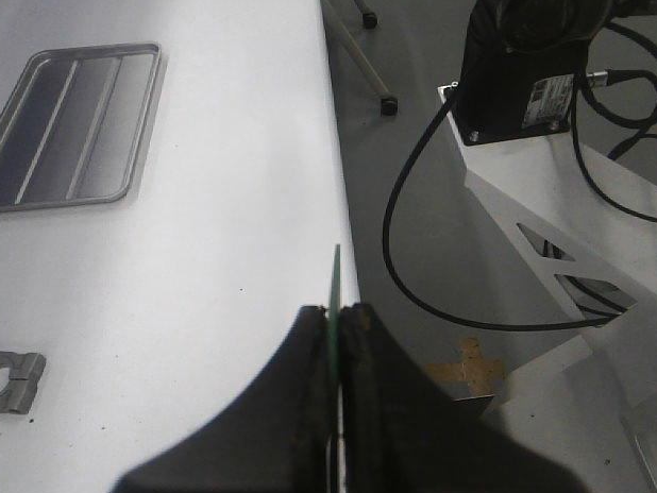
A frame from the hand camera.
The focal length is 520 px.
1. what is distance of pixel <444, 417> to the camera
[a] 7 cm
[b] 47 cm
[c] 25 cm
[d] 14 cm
a
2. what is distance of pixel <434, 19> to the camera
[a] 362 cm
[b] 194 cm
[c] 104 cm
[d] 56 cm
b
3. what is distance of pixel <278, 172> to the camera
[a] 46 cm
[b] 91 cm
a
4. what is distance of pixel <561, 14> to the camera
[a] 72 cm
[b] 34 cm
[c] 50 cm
b
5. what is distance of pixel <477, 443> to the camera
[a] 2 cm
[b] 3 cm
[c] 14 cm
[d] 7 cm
d
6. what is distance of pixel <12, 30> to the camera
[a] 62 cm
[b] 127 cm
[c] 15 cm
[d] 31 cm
a
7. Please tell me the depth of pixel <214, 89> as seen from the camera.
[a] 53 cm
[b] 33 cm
a
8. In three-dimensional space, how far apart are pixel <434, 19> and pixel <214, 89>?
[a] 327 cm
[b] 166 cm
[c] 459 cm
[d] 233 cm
b
